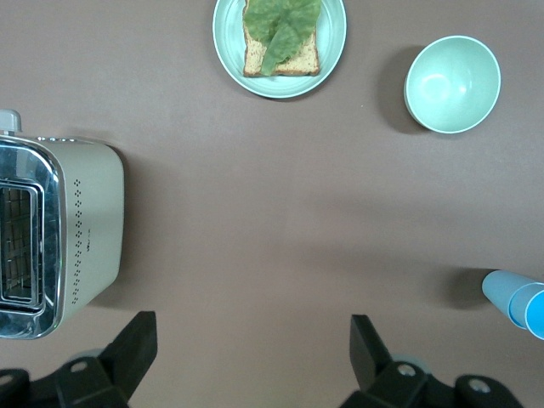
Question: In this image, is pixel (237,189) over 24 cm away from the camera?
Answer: yes

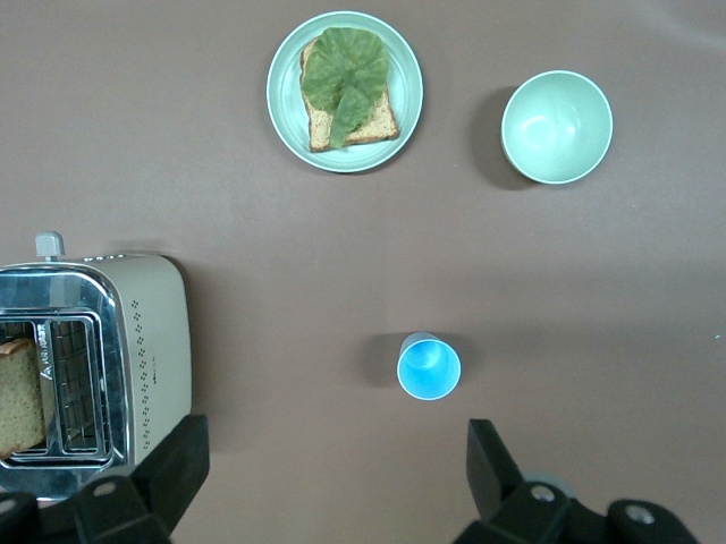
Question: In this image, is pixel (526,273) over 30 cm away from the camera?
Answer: yes

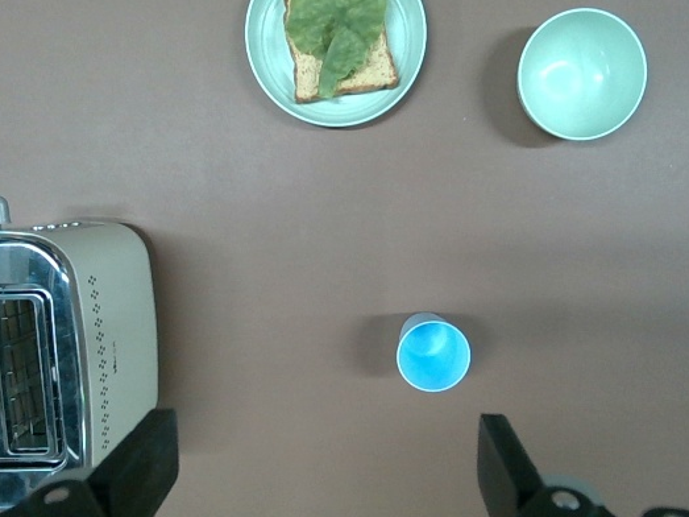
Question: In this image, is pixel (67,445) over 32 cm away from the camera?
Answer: yes

